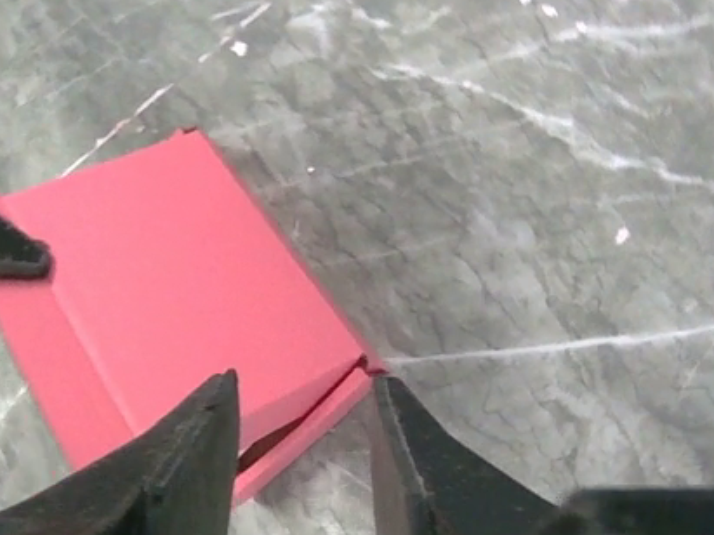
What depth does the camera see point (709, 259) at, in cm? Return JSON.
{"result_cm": 23.9}
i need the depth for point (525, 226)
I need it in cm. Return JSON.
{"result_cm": 26.5}
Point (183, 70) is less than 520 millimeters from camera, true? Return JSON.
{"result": true}
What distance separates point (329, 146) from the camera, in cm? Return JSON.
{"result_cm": 30.3}
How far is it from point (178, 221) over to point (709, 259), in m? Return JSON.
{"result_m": 0.178}
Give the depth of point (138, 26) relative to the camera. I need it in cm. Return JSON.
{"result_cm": 35.6}
